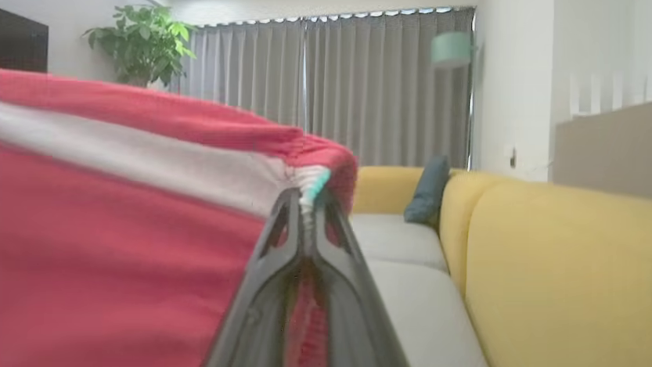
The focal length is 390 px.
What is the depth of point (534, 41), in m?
1.72
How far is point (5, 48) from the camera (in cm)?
231.9
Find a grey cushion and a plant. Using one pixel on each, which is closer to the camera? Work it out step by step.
Grey cushion: at (419, 294), depth ≈ 106.8 cm
Plant: at (144, 41), depth ≈ 313.2 cm
Compare the depths: 106.8 < 313.2
Answer: grey cushion
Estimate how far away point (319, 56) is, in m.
3.77
